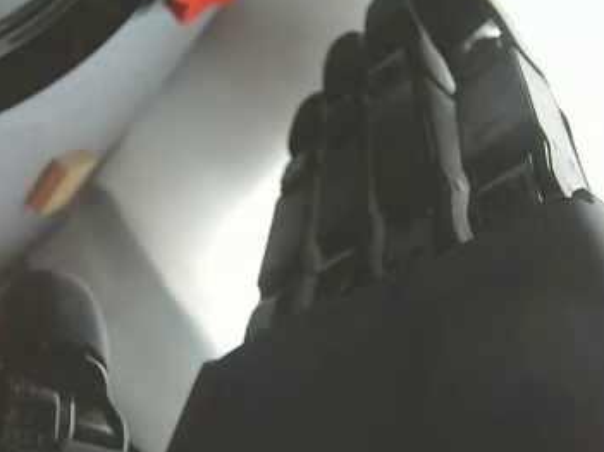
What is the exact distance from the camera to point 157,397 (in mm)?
586

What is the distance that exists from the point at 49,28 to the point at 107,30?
2.4 centimetres

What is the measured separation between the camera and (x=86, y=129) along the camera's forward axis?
0.38m

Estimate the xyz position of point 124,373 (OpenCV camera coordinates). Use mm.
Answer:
(-180, 150, 585)

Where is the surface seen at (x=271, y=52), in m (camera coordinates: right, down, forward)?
(-0.021, -0.119, 0.383)

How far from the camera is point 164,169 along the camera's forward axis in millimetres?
458

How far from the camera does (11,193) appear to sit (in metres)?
0.39

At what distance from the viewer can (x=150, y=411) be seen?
59.5 centimetres

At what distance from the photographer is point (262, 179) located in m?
0.44

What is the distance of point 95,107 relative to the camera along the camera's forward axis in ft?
1.19

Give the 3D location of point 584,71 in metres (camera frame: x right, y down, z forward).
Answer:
(0.171, -0.094, 0.337)

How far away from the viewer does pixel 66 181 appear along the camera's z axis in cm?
40.7

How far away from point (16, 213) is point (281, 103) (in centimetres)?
21.3

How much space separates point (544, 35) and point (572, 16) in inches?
0.69

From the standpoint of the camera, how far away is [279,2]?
1.192 feet

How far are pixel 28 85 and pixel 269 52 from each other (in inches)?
6.99
